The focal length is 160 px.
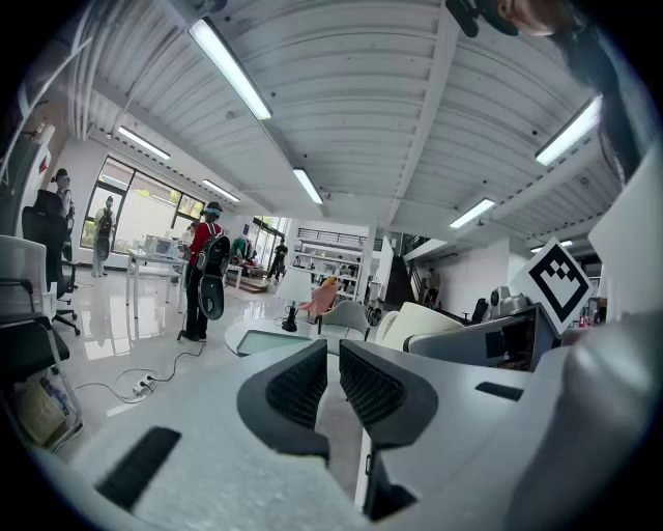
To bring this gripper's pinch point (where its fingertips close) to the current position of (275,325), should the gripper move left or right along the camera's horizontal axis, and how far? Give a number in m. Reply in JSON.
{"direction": "left", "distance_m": 0.358}

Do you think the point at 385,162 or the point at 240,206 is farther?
the point at 240,206

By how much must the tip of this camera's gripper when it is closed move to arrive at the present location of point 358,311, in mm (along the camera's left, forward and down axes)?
(-262, 1439, 429)

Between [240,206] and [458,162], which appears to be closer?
[458,162]

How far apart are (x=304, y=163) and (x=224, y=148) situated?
1.566 m

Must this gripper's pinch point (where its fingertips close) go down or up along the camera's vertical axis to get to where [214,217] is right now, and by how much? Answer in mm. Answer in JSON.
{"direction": "up", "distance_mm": 566}

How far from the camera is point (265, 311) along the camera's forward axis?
3020 millimetres

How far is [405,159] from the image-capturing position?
1968 millimetres

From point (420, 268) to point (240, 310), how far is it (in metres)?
6.250

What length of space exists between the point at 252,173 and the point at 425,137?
11.128ft

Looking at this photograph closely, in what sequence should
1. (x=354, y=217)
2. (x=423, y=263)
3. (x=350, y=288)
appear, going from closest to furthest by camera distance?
1. (x=350, y=288)
2. (x=354, y=217)
3. (x=423, y=263)

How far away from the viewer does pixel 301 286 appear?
0.868 metres

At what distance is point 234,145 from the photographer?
6.919ft

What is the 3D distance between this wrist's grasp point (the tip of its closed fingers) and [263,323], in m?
0.927

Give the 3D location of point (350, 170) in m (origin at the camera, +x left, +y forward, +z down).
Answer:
(-0.328, 2.567, -1.693)

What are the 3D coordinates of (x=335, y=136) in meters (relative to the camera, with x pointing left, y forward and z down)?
(-0.037, 1.834, -1.794)

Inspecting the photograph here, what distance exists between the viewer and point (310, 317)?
3175mm

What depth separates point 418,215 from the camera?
3.610 meters

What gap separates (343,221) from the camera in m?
4.588

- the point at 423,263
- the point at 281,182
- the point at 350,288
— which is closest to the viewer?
the point at 281,182

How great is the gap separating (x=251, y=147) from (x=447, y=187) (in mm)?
3524

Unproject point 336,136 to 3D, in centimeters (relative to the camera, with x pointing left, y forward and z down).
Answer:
(-5.2, 183.1, -179.1)

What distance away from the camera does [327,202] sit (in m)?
4.016

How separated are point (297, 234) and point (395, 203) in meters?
3.016

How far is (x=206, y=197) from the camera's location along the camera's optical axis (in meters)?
4.017

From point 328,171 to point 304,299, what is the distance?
8.816ft

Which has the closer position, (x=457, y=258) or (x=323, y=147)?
(x=323, y=147)
